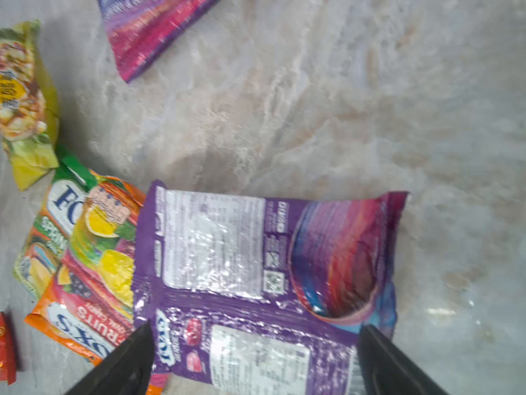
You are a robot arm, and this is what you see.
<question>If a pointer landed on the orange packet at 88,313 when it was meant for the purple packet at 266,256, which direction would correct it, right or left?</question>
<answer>right</answer>
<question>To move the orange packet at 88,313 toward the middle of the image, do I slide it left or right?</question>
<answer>right</answer>
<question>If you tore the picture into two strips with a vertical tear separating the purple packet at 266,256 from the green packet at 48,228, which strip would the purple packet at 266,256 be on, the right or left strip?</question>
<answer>right</answer>
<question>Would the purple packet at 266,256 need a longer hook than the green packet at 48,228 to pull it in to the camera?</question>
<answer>no</answer>
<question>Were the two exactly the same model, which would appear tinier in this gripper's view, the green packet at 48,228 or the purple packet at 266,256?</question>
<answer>the green packet</answer>
